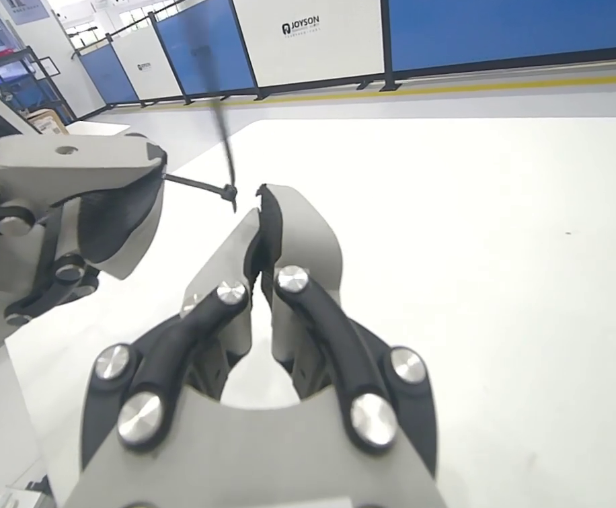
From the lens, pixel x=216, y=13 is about 2.4m away.
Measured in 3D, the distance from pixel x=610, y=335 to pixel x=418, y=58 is 2.4m.
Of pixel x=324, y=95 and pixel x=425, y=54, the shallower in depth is pixel x=425, y=54.
